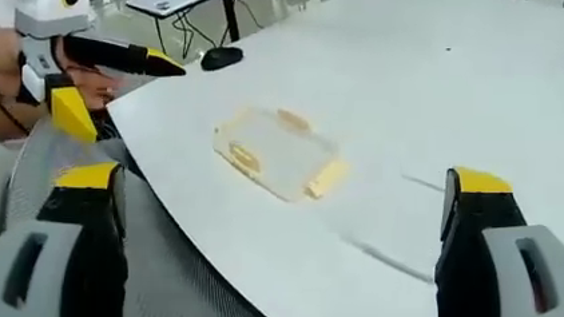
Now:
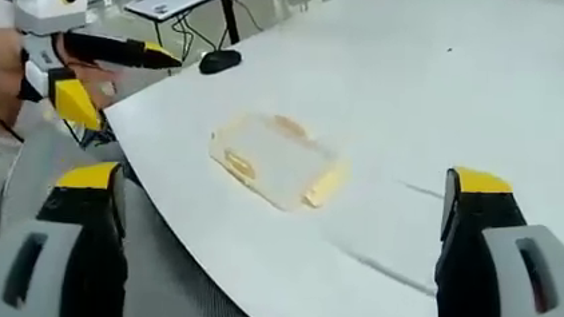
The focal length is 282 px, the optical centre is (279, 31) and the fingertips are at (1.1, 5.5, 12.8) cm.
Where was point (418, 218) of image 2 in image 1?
[418, 209]
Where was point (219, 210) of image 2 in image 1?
[223, 203]
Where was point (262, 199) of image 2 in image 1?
[266, 191]
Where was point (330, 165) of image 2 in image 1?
[333, 157]
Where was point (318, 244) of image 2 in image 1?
[321, 233]
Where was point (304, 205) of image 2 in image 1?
[306, 196]
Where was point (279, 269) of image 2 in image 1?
[284, 259]
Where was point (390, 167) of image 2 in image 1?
[391, 161]
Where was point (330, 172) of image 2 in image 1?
[333, 163]
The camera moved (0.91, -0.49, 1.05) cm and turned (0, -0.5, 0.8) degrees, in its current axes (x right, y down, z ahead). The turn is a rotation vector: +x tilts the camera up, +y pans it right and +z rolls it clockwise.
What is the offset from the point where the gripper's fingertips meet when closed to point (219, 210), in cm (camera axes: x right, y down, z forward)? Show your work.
Match in image 1: (223, 203)
Lens distortion: too large to triangulate
Depth by eye ≈ 27.6 cm
Right of the camera ≈ -7.0 cm
Down from the camera ≈ 20.9 cm
Offset = (right, down, depth) − fingertips = (-7.0, 20.9, 27.6) − (1.1, 5.5, 12.8) = (-8.1, 15.4, 14.8) cm
Between the fingers? no
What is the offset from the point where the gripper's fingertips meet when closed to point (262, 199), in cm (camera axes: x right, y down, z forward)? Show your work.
Match in image 1: (266, 191)
Lens distortion: too large to triangulate
Depth by eye ≈ 28.8 cm
Right of the camera ≈ -2.0 cm
Down from the camera ≈ 19.7 cm
Offset = (right, down, depth) − fingertips = (-2.0, 19.7, 28.8) − (1.1, 5.5, 12.8) = (-3.1, 14.2, 16.0) cm
Between the fingers? no
